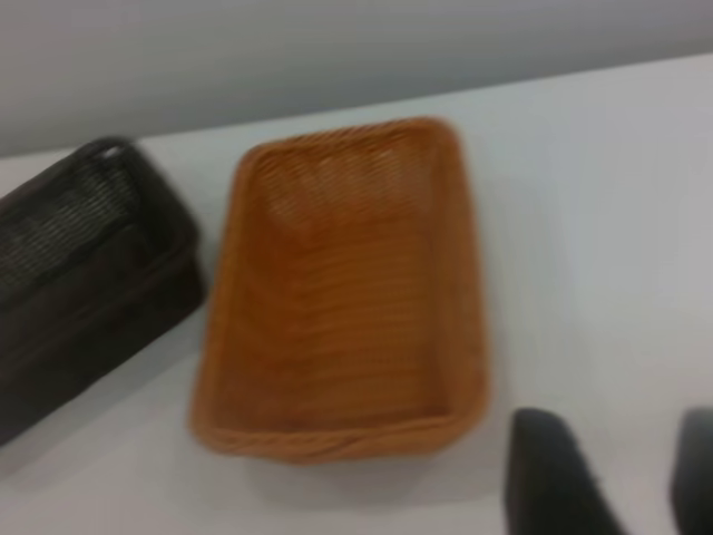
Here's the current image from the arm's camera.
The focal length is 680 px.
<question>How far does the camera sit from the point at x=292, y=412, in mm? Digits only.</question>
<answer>482</answer>
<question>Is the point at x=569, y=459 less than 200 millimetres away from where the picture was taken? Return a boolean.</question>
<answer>true</answer>
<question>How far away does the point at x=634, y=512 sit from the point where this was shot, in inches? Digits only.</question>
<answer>15.7</answer>
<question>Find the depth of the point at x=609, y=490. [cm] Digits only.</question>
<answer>40.7</answer>
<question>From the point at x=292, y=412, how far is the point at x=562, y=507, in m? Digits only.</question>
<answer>0.404</answer>
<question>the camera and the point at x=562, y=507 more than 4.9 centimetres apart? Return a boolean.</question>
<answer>true</answer>
